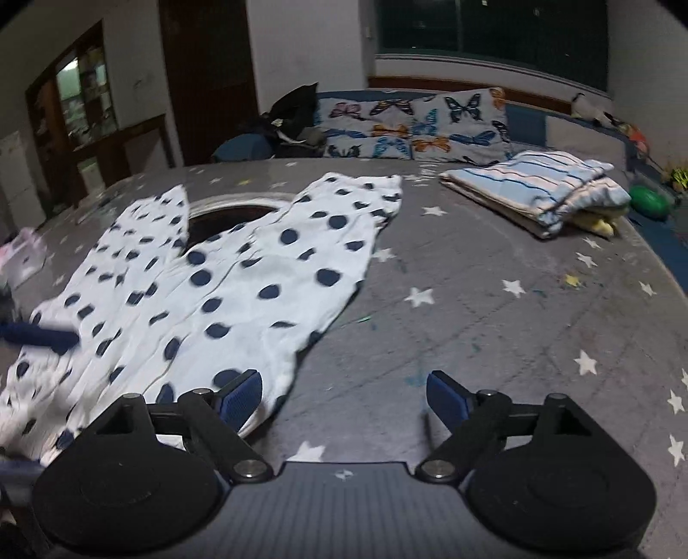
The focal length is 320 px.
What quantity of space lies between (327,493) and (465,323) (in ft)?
0.654

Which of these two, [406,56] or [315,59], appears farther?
[406,56]

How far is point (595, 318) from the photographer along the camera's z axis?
213 mm

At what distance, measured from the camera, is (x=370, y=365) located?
203 mm

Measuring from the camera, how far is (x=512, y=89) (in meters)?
1.703

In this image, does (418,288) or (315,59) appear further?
(315,59)

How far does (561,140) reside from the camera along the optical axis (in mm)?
1357

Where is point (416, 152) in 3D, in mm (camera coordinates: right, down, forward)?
(400, -795, 1586)

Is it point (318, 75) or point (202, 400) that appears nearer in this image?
point (202, 400)

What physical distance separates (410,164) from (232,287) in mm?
398

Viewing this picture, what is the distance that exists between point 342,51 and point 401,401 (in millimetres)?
2174

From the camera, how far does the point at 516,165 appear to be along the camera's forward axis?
0.377 meters

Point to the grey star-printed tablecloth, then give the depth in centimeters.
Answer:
(495, 310), 23.2 centimeters

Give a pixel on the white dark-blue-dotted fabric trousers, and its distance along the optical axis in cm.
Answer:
(241, 284), 27.5 cm

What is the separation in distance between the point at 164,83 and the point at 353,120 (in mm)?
1750

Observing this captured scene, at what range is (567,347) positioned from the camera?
0.194 metres

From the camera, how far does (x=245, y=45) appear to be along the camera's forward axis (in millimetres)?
1656

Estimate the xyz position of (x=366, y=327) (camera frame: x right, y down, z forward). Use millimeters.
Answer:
(17, 21, 228)

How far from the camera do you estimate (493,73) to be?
1744mm
